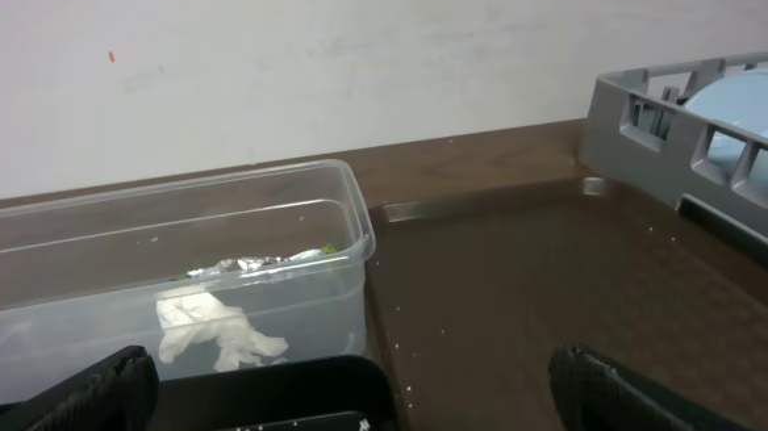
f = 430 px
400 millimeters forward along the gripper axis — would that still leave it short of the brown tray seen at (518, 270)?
no
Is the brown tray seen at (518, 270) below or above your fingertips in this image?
above
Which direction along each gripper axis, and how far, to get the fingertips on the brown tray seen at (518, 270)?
144 millimeters right / 130 millimeters down / 238 millimeters forward
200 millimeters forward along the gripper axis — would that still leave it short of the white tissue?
no
